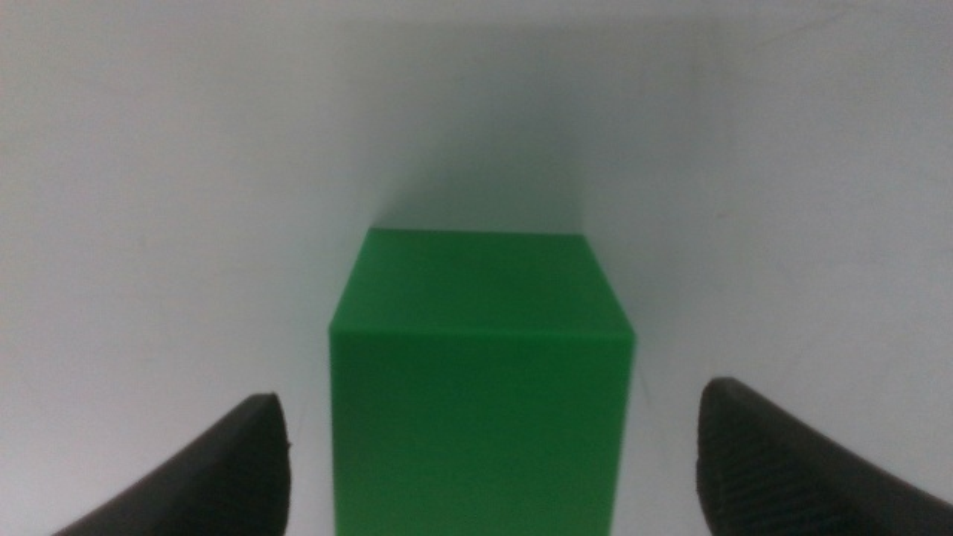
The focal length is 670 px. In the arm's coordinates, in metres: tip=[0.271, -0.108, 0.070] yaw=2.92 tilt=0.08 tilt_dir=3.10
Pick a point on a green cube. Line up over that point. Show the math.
Green cube: at (480, 380)
Going straight down, the gripper lands at: (498, 443)
Offset right in the picture ≈ -0.003 m
Offset up in the picture ≈ 0.015 m
Picture right, in the arm's axes = (cos(yaw), sin(yaw)) = (cos(2.92), sin(2.92)) = (-0.976, 0.220)
Picture up, in the arm's axes = (-sin(yaw), cos(yaw)) = (-0.220, -0.976)
Move = offset right × picture right + offset up × picture up = -0.003 × (-0.976, 0.220) + 0.015 × (-0.220, -0.976) = (0.000, -0.015) m
Target = tip + move = (0.271, -0.108) + (0.000, -0.015) = (0.271, -0.123) m
Distance to move = √(0.000² + (-0.015)²) = 0.015 m
Already lined up (within 0.02 m)? 0.015 < 0.02, so yes
